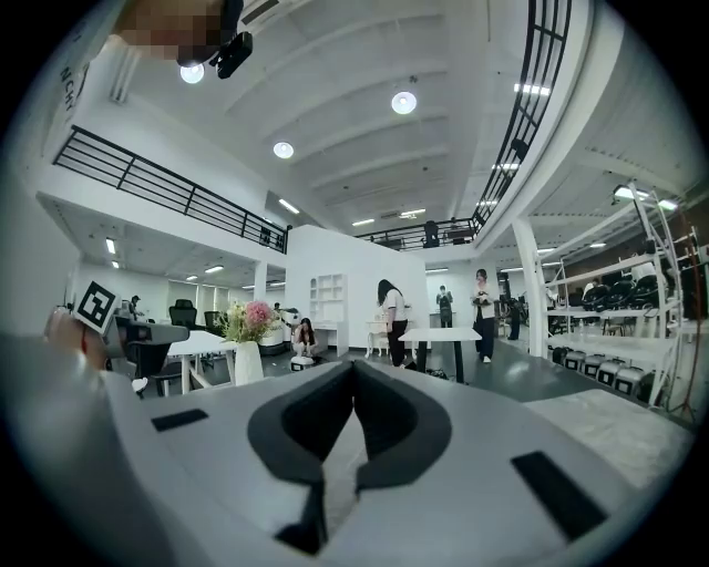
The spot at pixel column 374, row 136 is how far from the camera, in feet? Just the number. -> 14
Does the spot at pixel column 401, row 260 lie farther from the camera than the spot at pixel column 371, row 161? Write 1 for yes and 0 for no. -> 0
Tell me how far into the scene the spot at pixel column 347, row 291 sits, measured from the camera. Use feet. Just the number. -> 13
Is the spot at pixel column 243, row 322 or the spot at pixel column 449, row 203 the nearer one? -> spot at pixel column 243, row 322
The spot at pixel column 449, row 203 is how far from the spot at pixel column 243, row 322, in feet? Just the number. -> 26
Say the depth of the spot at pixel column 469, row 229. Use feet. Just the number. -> 15
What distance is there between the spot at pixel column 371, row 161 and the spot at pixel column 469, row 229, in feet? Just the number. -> 13
